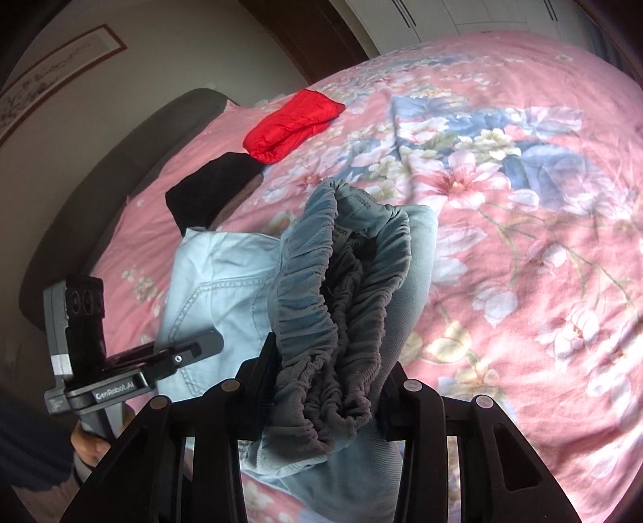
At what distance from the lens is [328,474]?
0.263 feet

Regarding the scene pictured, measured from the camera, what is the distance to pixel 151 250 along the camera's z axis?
0.596 m

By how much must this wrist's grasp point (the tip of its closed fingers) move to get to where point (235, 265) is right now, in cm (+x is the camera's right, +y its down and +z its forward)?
(-7.0, -4.4, 6.3)

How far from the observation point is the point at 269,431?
0.242 ft

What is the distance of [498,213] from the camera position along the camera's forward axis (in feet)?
0.602

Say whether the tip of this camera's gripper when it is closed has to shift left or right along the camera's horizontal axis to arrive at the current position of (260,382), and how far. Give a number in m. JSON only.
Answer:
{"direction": "left", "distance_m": 0.023}

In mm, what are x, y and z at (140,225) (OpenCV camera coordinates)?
(-608, -170, 658)

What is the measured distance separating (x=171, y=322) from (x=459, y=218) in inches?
10.88

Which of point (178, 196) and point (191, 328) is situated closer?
point (191, 328)

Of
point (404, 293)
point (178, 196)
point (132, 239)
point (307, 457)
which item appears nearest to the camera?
point (307, 457)

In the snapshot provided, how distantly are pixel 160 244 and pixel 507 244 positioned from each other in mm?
771

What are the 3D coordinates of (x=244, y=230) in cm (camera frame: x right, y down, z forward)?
(-13.7, -8.1, 42.5)

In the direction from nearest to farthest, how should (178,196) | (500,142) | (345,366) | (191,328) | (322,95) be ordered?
(345,366) → (191,328) → (500,142) → (322,95) → (178,196)

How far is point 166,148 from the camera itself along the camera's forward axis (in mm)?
993

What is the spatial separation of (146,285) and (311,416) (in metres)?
0.655

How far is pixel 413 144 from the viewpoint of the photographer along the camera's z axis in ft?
0.952

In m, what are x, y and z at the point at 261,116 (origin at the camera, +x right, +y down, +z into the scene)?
(-0.300, -0.805, 1.046)

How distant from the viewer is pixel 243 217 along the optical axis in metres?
0.451

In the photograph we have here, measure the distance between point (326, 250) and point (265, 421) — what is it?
2.78 inches

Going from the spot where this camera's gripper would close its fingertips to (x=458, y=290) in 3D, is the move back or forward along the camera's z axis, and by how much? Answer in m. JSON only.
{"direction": "forward", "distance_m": 0.042}

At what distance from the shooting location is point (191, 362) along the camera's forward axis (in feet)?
0.550

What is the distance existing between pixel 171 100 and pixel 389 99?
5.605 feet

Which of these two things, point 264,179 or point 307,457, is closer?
point 307,457

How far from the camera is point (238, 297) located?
184mm

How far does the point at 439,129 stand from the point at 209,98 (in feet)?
5.302

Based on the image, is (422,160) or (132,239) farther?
(132,239)

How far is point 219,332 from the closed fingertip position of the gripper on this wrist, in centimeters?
10.0
